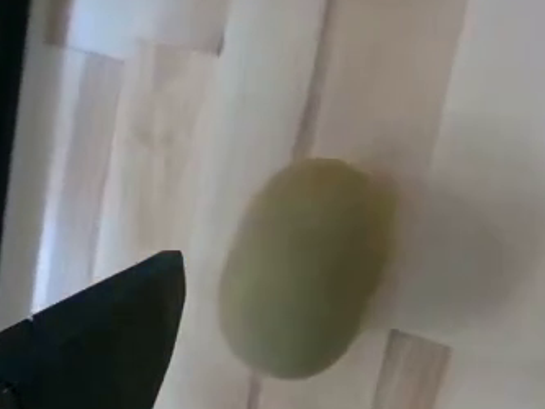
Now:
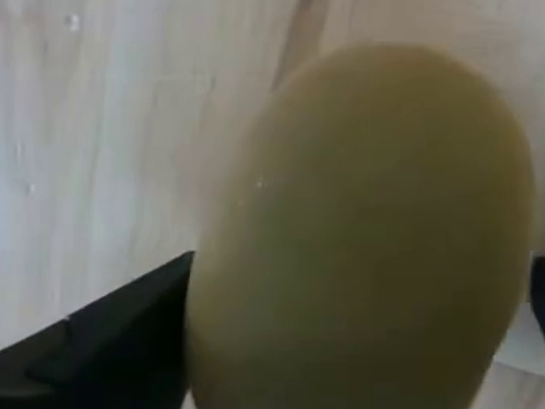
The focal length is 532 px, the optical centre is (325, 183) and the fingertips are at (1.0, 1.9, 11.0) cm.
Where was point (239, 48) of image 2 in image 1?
[267, 157]
